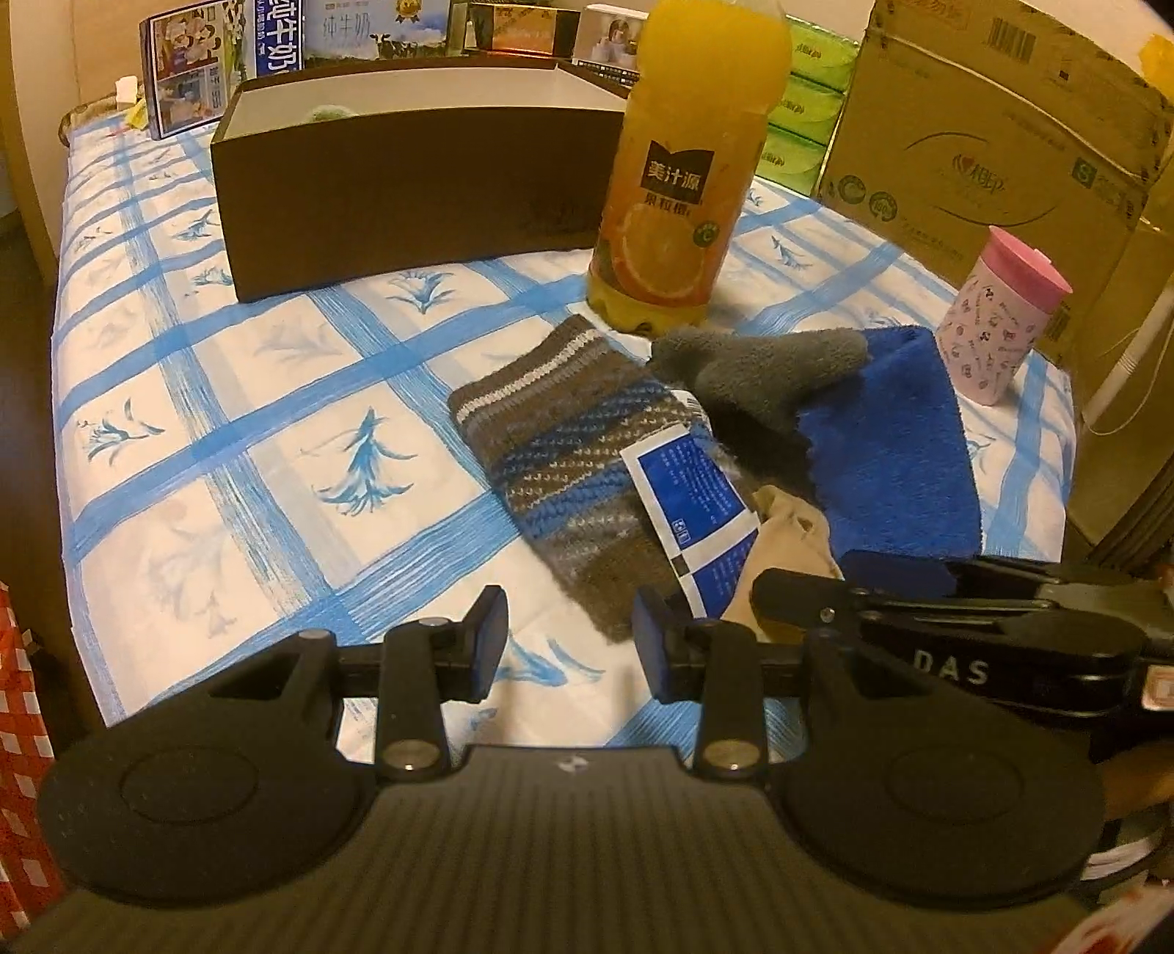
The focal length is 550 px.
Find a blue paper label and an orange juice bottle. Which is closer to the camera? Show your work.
Blue paper label: at (693, 505), depth ≈ 21.1 cm
Orange juice bottle: at (682, 162), depth ≈ 26.4 cm
Depths: 21.1 < 26.4
Closer to the camera: blue paper label
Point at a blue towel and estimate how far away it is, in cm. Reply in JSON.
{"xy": [894, 455], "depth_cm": 24.2}
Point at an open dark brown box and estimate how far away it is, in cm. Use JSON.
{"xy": [411, 184], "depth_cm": 30.9}
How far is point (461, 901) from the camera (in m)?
0.037
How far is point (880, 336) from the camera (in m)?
0.245
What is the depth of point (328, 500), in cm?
23.3
